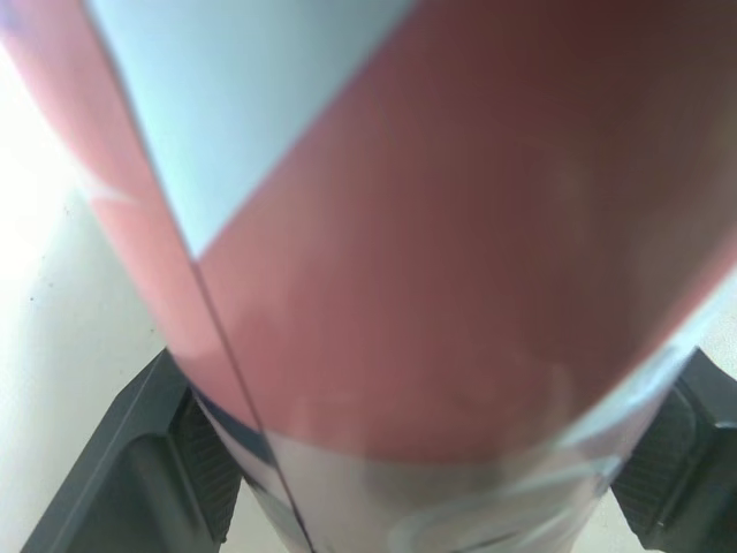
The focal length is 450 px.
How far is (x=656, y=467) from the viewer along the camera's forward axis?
0.209 ft

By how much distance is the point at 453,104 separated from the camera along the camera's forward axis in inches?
1.69

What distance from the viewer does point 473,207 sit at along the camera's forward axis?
4.6cm

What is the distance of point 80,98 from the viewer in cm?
6.3

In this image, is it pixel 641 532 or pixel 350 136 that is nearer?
pixel 350 136

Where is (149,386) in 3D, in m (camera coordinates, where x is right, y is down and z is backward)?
(-0.032, 0.016, -0.065)

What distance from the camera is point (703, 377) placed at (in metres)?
0.06

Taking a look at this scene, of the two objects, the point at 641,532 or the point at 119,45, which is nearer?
the point at 119,45

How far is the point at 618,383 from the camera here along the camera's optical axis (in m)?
0.06

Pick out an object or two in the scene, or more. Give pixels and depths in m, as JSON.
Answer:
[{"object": "tube", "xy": [437, 229], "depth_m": 0.046}]

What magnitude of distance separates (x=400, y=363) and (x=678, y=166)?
0.04 metres

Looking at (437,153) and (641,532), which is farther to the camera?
(641,532)

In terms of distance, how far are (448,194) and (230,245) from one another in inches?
0.99

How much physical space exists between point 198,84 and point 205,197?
0.47 inches

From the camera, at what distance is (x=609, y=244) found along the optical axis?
1.93 inches

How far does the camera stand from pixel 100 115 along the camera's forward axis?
60mm

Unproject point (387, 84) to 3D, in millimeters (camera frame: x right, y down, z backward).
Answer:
(2, -18, -43)
